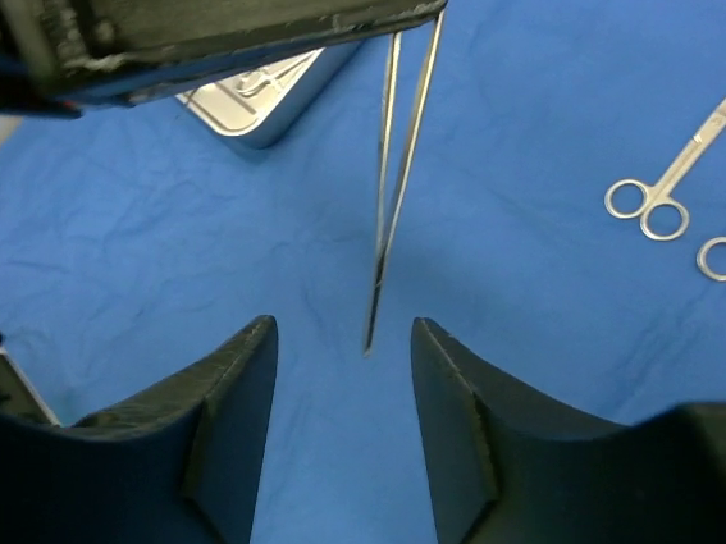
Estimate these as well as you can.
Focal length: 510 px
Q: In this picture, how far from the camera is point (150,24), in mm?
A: 94 millimetres
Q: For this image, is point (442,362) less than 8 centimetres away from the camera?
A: Nope
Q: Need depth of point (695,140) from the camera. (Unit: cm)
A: 33.9 centimetres
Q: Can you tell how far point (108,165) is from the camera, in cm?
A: 47.4 centimetres
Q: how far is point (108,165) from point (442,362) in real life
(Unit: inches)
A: 18.5 inches
